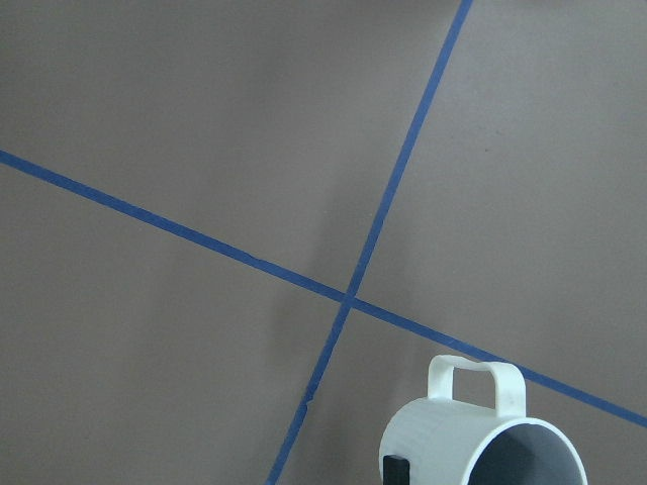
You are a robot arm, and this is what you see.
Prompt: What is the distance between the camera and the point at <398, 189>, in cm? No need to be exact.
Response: The distance between the lens and the point at <398, 189> is 45 cm.

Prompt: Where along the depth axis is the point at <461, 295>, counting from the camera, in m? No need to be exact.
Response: From where the picture was taken, the point at <461, 295> is about 0.46 m away.

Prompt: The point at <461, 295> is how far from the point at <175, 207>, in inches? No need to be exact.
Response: Going straight from the point at <175, 207> to the point at <461, 295> covers 11 in.

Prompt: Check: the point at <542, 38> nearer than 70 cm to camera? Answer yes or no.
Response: Yes.

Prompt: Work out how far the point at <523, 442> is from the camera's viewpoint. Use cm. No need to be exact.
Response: In this image, the depth of the point at <523, 442> is roughly 25 cm.

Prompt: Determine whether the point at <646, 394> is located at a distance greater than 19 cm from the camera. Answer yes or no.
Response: Yes.

